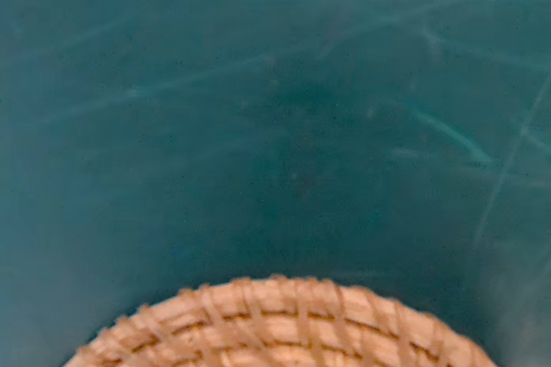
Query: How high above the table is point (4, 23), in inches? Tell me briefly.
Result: It's 0.0 inches up.
